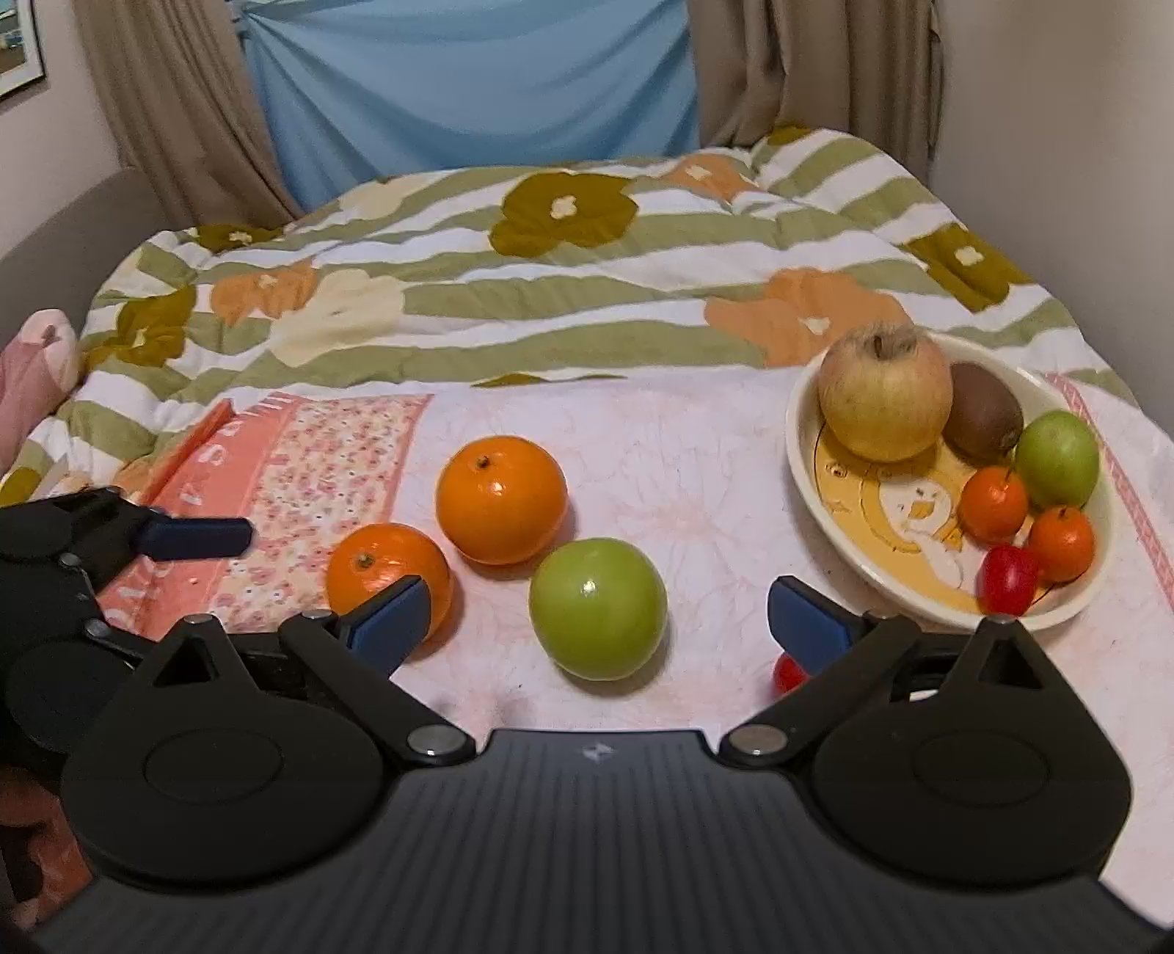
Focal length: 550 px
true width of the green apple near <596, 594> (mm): 50
